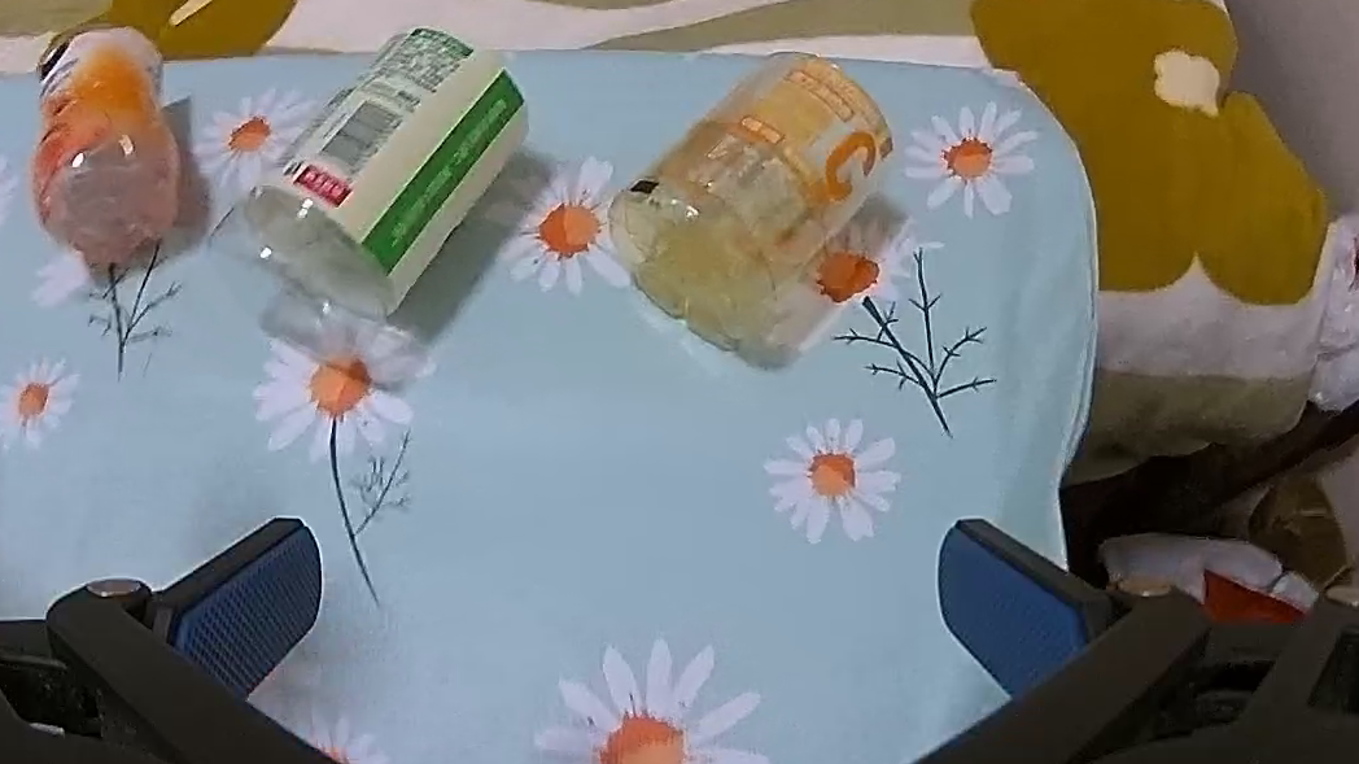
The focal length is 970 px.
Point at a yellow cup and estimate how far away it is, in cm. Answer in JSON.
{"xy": [759, 209], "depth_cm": 27.3}
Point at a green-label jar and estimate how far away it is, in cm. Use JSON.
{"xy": [401, 178], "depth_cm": 28.7}
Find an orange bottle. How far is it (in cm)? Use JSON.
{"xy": [109, 164], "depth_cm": 30.6}
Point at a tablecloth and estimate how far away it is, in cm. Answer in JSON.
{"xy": [555, 462], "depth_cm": 29.1}
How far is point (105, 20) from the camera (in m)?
0.726
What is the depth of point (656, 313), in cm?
31.7
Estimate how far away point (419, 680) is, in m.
0.257
